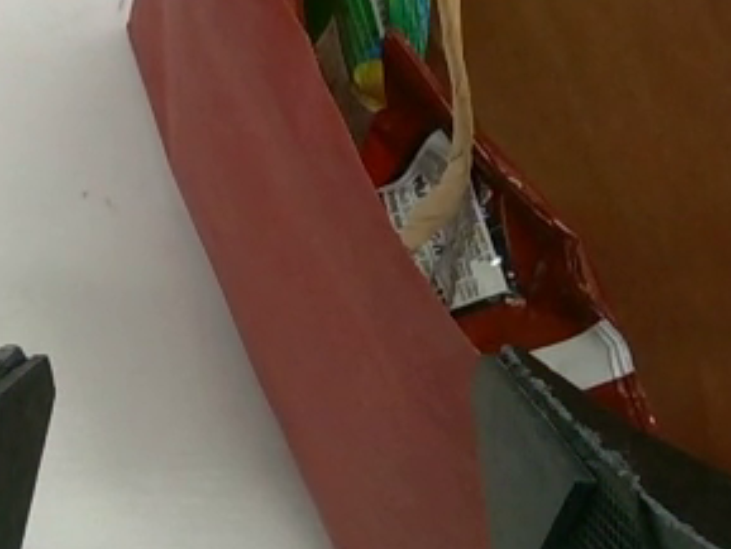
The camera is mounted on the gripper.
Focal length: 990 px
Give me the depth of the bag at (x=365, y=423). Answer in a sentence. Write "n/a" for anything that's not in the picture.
Its depth is about 25.6 centimeters.
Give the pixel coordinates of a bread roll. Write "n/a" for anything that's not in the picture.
n/a
